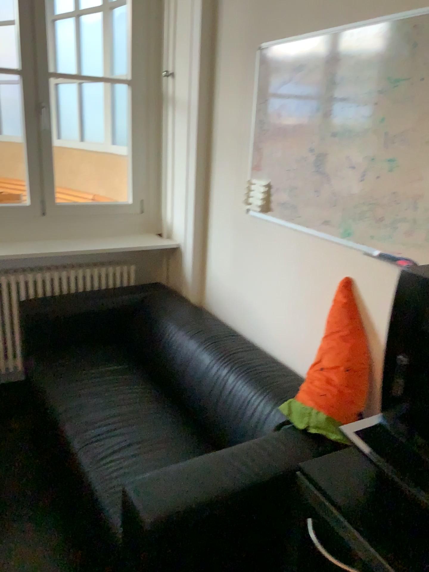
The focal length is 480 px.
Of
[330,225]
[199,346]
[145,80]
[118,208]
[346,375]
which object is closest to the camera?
[346,375]

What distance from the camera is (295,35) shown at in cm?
182

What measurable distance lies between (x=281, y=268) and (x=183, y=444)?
0.83 m

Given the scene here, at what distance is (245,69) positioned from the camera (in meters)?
2.16

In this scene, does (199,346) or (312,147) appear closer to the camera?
(312,147)

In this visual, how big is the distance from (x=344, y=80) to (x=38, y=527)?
2.04 metres

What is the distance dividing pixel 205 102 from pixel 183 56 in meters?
0.39

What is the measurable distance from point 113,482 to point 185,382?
0.67 m

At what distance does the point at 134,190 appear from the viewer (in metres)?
3.56

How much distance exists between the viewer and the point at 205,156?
2.51 metres

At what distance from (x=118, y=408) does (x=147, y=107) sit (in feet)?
7.16

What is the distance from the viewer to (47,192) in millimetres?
2799

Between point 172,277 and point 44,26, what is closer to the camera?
point 44,26

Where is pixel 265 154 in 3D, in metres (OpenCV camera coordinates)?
(0.23, -0.54, 2.06)

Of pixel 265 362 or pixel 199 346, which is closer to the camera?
pixel 265 362

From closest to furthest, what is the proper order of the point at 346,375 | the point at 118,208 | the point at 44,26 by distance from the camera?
the point at 346,375 < the point at 44,26 < the point at 118,208

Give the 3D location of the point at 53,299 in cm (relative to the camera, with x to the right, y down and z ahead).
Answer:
(-91, 11, 271)

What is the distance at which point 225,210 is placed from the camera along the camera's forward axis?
245 cm

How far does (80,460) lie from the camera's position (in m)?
1.74

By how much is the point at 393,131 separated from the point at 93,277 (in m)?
1.99

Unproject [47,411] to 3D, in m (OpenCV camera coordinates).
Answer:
(-0.91, 0.71, 2.59)

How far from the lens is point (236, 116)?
7.42 ft

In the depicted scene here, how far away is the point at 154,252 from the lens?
308 centimetres
